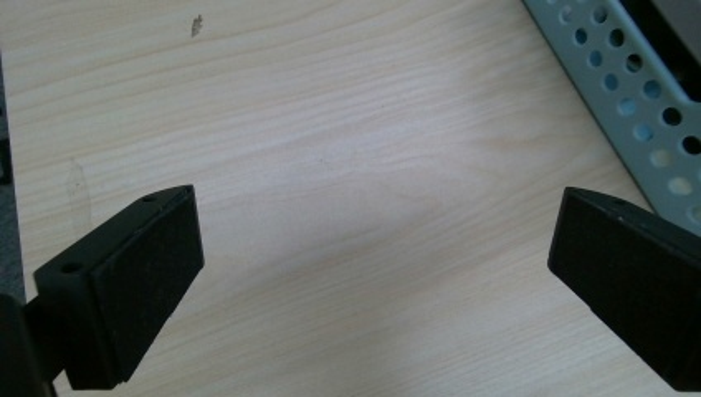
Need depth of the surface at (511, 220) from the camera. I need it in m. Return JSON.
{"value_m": 0.186}
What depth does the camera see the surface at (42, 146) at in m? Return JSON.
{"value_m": 0.190}
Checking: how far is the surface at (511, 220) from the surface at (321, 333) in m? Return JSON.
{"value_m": 0.112}
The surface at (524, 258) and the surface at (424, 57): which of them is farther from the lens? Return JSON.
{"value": "surface at (424, 57)"}
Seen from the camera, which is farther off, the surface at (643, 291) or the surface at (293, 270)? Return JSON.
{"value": "surface at (293, 270)"}
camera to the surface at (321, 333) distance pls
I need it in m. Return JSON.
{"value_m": 0.169}
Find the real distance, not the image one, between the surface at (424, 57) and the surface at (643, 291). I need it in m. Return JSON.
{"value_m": 0.177}
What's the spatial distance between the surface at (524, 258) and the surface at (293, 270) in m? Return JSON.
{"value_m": 0.117}
